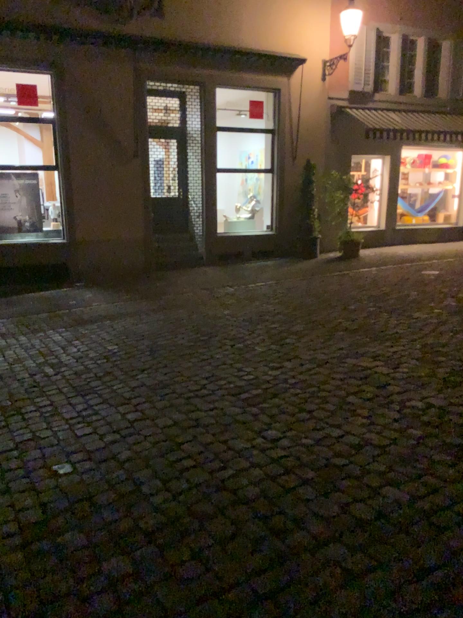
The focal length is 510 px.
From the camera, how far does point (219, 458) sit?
306 cm

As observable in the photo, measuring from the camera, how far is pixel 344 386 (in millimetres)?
4121

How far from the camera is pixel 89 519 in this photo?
2.56 meters

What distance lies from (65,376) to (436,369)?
3306 mm

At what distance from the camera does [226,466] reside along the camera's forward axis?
9.75ft

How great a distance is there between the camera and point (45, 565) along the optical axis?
224 cm

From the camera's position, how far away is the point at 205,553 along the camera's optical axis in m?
2.24

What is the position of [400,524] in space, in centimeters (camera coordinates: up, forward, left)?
(-102, 235, -78)

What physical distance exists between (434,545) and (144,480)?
1513mm

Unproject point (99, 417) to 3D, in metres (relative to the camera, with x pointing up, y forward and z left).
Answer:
(-0.85, 3.76, 0.97)

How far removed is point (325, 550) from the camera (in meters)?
2.20

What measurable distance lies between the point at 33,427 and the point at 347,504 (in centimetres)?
229

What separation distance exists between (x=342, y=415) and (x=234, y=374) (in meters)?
1.24

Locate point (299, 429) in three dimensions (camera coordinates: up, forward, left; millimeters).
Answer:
(-847, 3393, -455)

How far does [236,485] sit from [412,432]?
48.5 inches

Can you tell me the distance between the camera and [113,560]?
2.24 meters

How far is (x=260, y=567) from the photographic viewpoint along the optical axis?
6.96 feet
